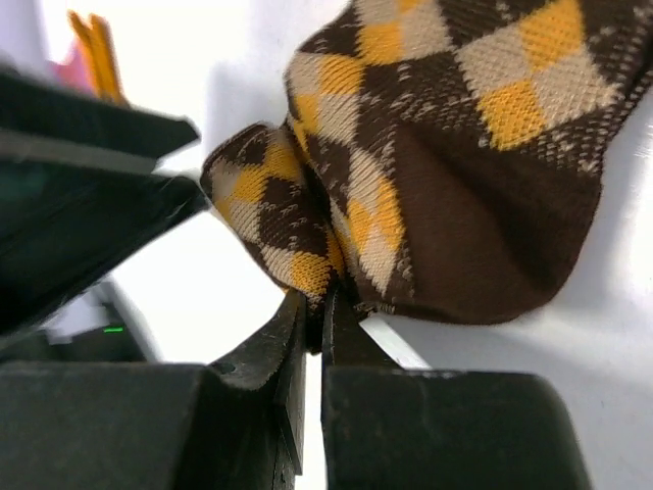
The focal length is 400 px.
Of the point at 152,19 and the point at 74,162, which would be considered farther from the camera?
the point at 152,19

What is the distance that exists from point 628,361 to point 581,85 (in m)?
0.060

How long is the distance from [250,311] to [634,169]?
0.189 metres

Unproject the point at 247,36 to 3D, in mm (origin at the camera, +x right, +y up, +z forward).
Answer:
(-36, 85, 164)

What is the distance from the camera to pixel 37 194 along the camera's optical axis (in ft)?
0.395

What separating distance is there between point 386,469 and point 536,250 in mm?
75

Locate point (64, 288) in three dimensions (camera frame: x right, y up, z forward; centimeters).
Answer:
(-8.8, -1.5, 13.0)

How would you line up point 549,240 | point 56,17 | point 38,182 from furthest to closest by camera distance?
point 56,17, point 38,182, point 549,240

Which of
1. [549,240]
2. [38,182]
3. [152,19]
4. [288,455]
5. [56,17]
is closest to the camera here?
[288,455]

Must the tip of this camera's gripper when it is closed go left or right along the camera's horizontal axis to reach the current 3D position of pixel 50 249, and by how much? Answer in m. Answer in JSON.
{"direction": "left", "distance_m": 0.086}

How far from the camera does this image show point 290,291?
128 millimetres

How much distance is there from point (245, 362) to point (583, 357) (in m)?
0.078

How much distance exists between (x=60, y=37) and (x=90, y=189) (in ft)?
1.436

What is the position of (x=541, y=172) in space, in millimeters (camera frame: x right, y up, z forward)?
(43, 15, 83)

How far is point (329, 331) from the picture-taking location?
9.6 centimetres

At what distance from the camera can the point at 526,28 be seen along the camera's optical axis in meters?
0.081

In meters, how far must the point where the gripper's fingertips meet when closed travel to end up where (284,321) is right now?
0.047

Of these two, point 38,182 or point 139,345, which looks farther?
point 139,345

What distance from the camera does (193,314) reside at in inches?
11.91

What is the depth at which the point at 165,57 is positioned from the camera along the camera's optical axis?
0.232m

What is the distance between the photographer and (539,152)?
0.271 ft

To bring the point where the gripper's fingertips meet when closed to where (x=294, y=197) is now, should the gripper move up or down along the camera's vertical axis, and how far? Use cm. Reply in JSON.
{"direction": "up", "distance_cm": 3.3}

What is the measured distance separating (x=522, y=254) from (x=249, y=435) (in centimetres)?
7.0

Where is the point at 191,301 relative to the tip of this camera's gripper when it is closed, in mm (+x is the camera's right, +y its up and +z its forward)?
(-102, -25, 150)

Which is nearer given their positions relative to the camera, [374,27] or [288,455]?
[288,455]

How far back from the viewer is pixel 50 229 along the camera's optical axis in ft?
0.412

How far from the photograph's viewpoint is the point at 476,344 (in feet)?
0.380
